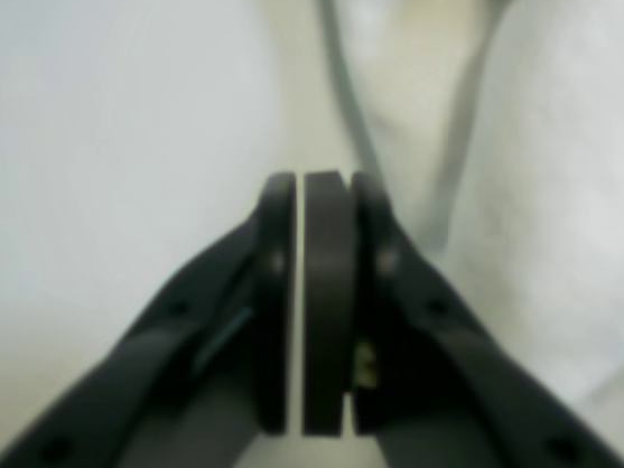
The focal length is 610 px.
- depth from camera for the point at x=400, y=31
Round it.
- 6 inches, roughly.
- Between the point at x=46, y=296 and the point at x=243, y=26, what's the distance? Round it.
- About 4 inches apart.
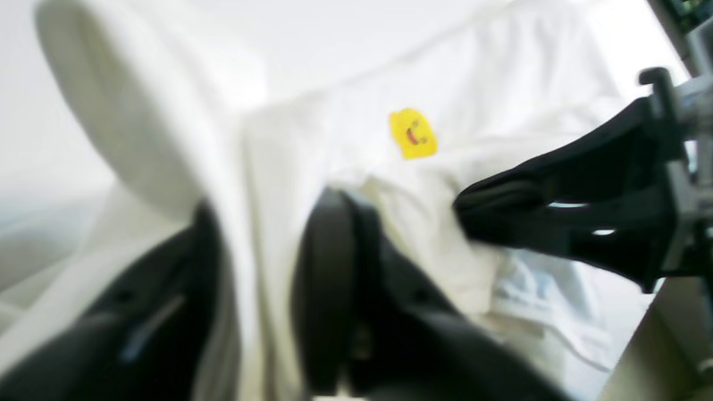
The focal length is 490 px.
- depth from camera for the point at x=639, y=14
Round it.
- 18 inches, roughly.
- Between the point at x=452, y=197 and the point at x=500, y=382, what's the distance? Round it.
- About 8 inches apart.
